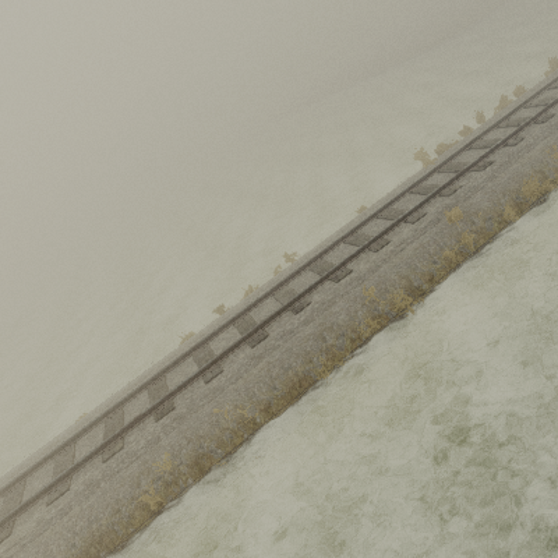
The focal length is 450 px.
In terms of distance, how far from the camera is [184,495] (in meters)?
9.60

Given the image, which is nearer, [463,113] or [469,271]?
[469,271]

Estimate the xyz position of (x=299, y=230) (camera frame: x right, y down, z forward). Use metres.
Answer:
(1.07, -2.33, 21.45)

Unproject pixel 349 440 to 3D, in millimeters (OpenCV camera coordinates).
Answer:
(1458, 3251, 8919)

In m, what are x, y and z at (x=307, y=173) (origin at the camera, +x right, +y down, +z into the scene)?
(2.09, -7.22, 30.47)

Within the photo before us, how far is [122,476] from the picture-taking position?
1029 cm

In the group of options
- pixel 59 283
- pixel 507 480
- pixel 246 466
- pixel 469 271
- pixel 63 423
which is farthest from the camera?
pixel 59 283

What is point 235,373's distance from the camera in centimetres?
1110

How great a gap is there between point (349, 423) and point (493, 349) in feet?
10.9

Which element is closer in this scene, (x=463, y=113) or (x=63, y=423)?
(x=63, y=423)

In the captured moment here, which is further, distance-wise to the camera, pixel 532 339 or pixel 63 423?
pixel 63 423

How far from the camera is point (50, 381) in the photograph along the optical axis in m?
23.0

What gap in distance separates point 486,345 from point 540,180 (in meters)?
5.63

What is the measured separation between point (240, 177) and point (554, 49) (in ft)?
97.3

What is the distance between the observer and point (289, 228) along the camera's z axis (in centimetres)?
2269

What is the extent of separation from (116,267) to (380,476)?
3438 cm

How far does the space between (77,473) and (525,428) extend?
9.96 m

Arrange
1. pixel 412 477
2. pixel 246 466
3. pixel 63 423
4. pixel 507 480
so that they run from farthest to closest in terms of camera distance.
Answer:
pixel 63 423 → pixel 246 466 → pixel 412 477 → pixel 507 480

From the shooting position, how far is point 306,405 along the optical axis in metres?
10.0

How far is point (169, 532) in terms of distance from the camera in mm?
9459
